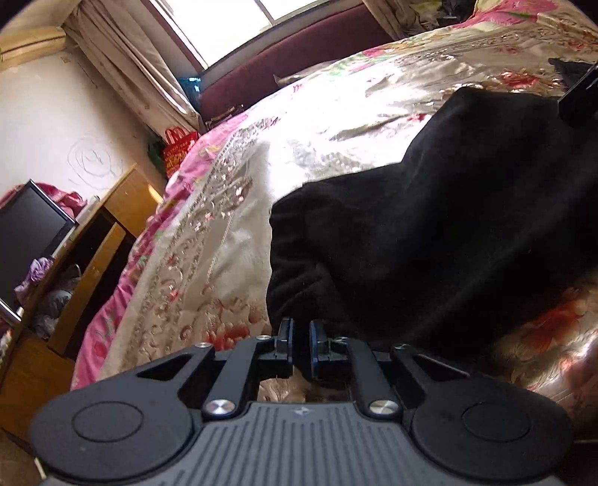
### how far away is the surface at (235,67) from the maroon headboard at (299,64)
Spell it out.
Fifty-three centimetres

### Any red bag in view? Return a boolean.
True

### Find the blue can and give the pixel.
Not found

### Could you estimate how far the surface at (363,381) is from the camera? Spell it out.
Seven centimetres

